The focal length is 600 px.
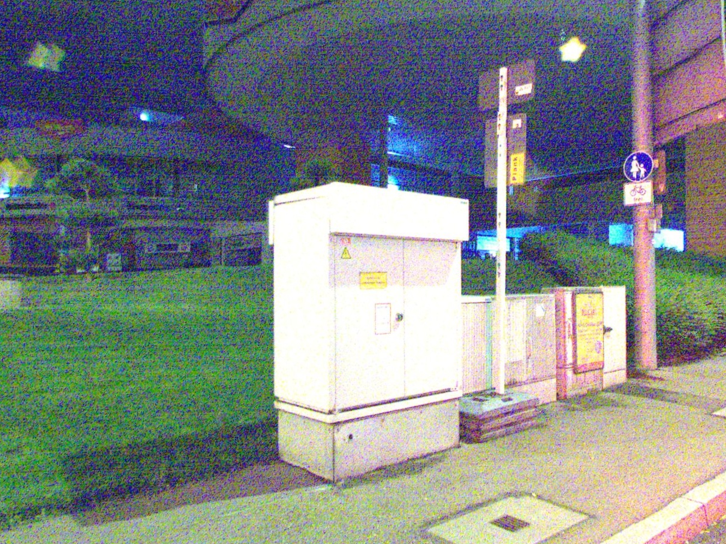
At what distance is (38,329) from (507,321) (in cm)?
477

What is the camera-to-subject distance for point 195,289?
11.0 m

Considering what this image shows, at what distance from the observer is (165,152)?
49.9 m

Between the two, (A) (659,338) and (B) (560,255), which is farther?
(B) (560,255)

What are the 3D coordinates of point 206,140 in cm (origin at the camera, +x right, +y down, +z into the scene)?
(-1312, -1073, 5114)

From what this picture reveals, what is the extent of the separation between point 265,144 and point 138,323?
4875 centimetres

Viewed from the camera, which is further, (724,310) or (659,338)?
(724,310)

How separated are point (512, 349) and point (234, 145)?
4963cm

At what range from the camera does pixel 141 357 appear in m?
6.14

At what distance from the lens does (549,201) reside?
154ft

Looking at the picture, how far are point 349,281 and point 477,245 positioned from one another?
50.3 m

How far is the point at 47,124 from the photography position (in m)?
49.0

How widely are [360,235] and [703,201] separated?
84.1 feet

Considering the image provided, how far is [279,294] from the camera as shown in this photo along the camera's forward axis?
14.3 feet

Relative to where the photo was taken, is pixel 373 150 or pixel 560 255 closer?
pixel 560 255

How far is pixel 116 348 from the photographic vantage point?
621 cm

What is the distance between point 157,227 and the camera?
67535mm

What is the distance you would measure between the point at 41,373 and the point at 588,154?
50.2 meters

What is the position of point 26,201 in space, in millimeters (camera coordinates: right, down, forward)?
(-26992, -5434, 49534)

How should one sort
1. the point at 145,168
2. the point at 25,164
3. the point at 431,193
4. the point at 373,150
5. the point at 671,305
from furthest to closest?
the point at 145,168, the point at 25,164, the point at 373,150, the point at 671,305, the point at 431,193

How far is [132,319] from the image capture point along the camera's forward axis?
7488 millimetres

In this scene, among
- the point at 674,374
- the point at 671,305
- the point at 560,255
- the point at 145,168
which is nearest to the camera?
the point at 674,374

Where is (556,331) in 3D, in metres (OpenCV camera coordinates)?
(2.06, 0.61, 6.23)
